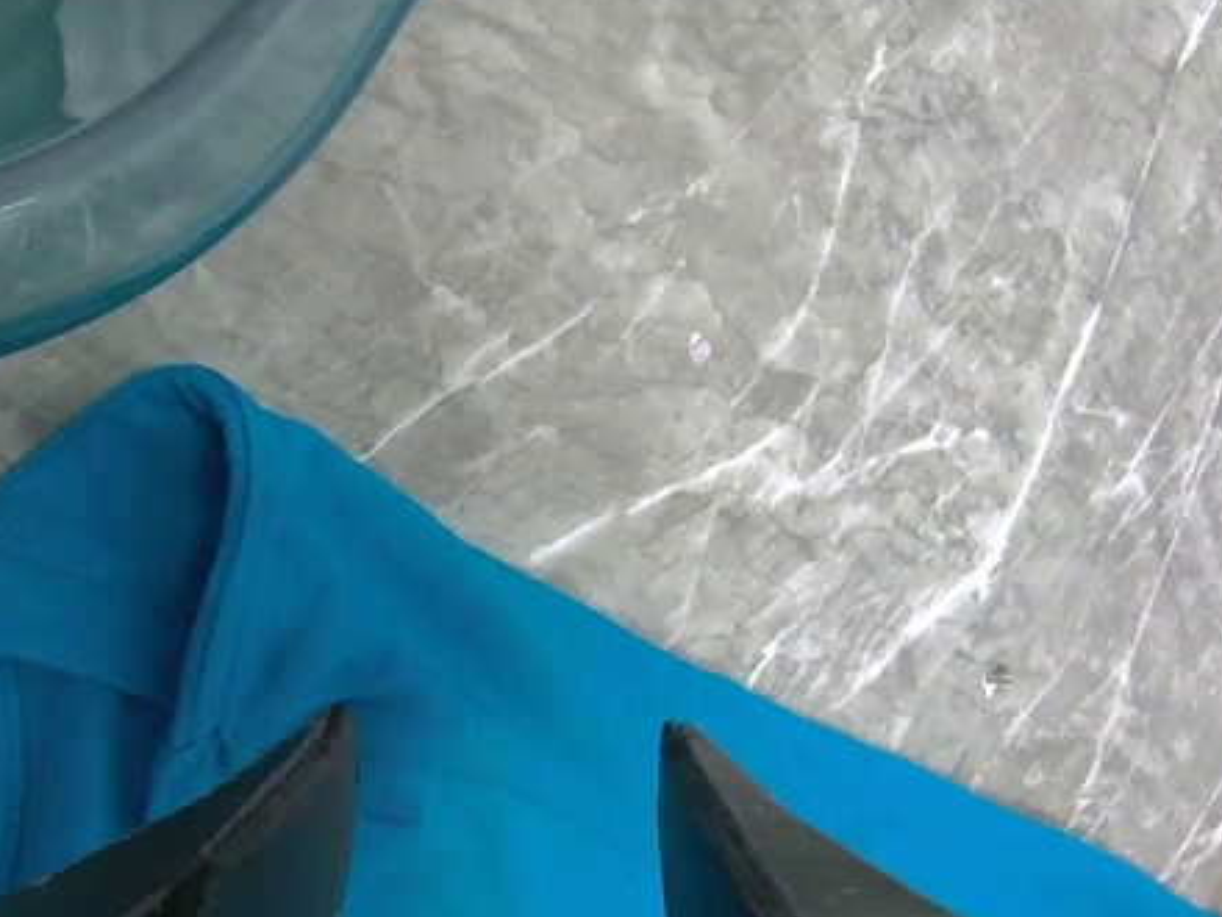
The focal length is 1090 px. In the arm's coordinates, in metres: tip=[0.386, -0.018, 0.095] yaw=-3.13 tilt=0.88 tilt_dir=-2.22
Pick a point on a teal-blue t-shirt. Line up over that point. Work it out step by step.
Teal-blue t-shirt: at (193, 576)
Where the gripper would land: (296, 637)
Offset right in the image: about -0.019 m
Offset up in the image: about 0.013 m
Image right, in the arm's axes = (cos(yaw), sin(yaw)) = (cos(-3.13), sin(-3.13)) = (-1.000, -0.012)
Image up, in the arm's axes = (-sin(yaw), cos(yaw)) = (0.012, -1.000)
Move = offset right * image right + offset up * image up = -0.019 * (-1.000, -0.012) + 0.013 * (0.012, -1.000) = (0.019, -0.013) m
Target = tip + move = (0.386, -0.018) + (0.019, -0.013) = (0.405, -0.031) m
Length of the move = sqrt(0.019^2 + (-0.013)^2) = 0.023 m
Lined up before moving (within 0.02 m)? 0.023 >= 0.02, so no
